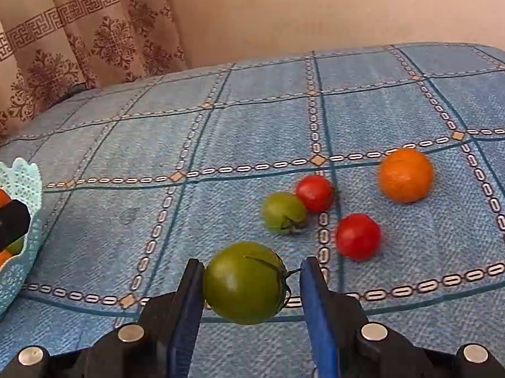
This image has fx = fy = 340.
1. Someone faces the lens and wants the orange seen at (x=405, y=173). Starting from the green fruit seen at (x=244, y=279), which way should they reach, their left or right?
Left
2. If the green fruit seen at (x=244, y=279) and the orange seen at (x=405, y=173) were packed in a box in reverse order from how the photo shows them, which side would the orange seen at (x=405, y=173) be on, right or left?
Left
